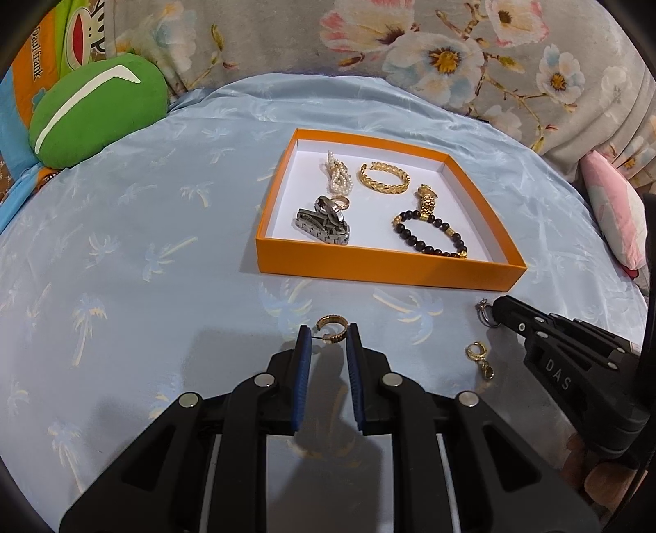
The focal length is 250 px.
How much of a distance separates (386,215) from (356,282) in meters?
0.088

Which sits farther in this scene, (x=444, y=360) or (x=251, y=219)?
(x=251, y=219)

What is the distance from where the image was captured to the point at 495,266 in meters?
0.156

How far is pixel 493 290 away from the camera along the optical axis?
0.179m

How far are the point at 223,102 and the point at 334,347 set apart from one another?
18.79 inches

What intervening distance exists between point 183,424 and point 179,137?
0.413 metres

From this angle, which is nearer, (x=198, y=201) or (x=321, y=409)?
(x=321, y=409)

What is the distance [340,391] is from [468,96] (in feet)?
2.066

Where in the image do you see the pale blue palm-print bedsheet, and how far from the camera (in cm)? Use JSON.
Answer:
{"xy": [144, 254], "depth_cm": 16.0}

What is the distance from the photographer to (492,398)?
11.8cm

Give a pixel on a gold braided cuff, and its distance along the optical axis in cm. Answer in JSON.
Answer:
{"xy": [386, 177], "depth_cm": 27.5}

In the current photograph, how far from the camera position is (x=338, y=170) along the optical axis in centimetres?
25.0

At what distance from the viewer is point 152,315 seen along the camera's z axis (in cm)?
13.0

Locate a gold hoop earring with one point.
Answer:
[333,327]

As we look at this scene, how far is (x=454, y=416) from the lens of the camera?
6.2cm

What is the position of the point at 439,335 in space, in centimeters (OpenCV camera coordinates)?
(7.3, 4.4, 14.8)

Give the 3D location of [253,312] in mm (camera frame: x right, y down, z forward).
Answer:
(-44, 27, 144)

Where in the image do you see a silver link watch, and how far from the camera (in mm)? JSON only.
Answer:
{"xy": [324, 226], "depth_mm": 191}

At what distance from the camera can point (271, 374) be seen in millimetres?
86

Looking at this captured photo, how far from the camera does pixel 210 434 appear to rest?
0.200 ft

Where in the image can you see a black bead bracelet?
(431, 236)

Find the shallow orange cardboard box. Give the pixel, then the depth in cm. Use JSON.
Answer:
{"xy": [386, 269], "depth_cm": 16.0}

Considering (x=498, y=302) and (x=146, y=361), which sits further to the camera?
(x=498, y=302)
